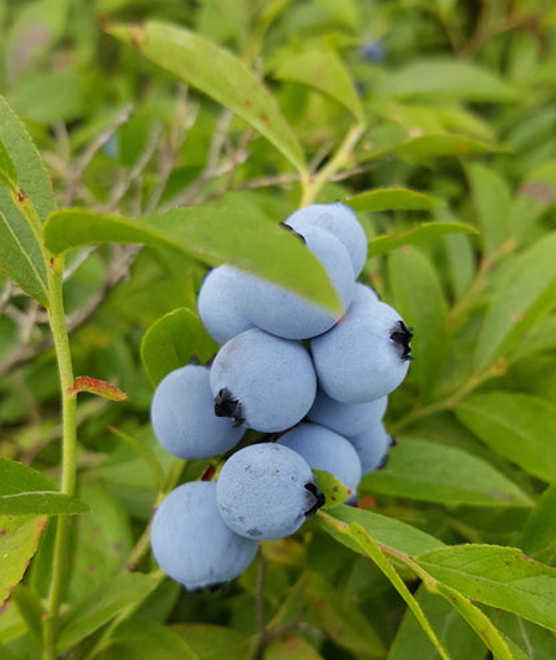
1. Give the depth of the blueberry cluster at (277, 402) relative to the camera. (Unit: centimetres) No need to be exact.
8
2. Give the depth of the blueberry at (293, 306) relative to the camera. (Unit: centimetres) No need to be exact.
8
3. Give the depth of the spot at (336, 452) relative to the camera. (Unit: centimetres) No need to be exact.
9
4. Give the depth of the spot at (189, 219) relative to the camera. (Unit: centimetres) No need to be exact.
7
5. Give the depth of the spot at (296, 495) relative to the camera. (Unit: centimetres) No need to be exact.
8
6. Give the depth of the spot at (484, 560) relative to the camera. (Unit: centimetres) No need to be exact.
8
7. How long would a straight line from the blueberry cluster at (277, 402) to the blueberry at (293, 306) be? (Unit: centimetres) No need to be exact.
1
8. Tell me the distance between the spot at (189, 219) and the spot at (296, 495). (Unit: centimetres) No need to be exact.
3
